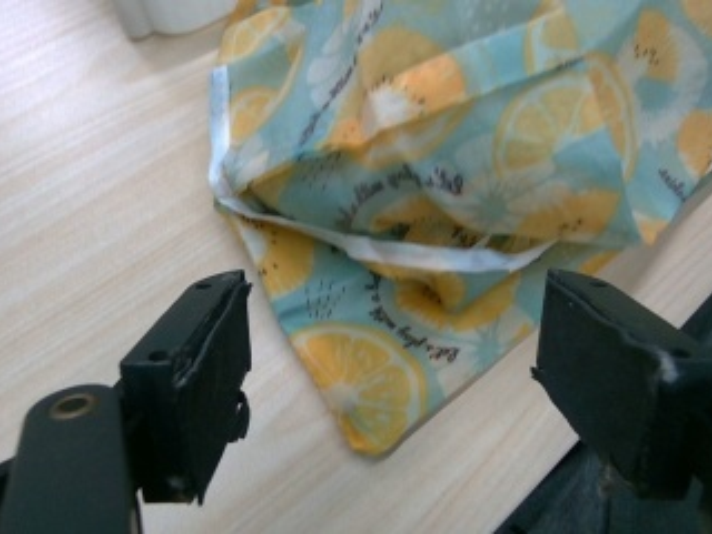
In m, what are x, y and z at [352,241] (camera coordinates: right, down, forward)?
(-0.001, -0.008, 0.160)

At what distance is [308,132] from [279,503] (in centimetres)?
11.6

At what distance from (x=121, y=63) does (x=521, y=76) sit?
19.8cm

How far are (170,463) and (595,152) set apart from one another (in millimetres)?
119

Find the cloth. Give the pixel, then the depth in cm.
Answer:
(466,167), 13.2 cm

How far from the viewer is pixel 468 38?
12.6 cm

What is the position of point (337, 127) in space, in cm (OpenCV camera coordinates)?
(-0.6, -4.1, 14.3)

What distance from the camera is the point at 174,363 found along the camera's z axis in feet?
0.23

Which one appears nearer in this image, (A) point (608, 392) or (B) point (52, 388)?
(A) point (608, 392)

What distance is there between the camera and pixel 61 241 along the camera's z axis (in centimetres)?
18.9

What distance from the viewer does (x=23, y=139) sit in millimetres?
211

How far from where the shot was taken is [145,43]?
0.24 metres

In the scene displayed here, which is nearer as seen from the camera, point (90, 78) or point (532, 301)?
point (532, 301)

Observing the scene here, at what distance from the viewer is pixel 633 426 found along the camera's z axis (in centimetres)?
7.2

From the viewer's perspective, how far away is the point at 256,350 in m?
0.17

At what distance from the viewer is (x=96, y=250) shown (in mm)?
187

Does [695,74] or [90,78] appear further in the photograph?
[90,78]

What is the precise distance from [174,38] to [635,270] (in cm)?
23.9
